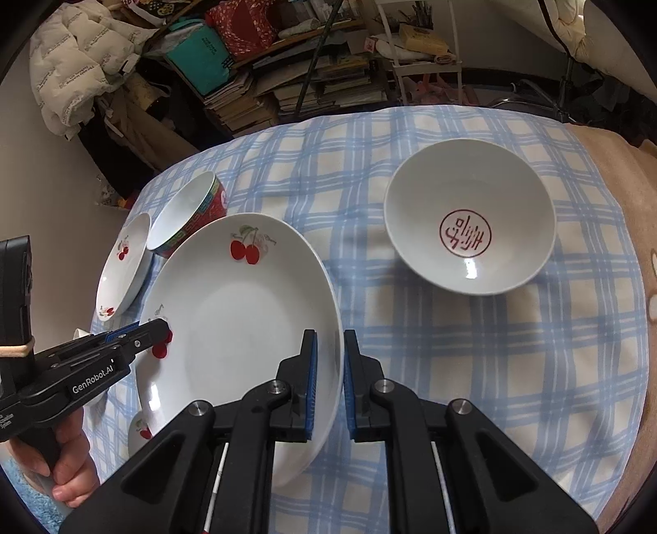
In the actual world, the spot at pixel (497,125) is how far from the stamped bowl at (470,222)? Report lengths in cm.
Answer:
15.0
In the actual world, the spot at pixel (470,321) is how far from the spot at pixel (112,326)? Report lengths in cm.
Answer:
47.4
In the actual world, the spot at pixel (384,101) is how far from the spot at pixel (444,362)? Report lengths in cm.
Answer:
92.1
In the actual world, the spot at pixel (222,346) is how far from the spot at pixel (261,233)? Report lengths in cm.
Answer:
8.5
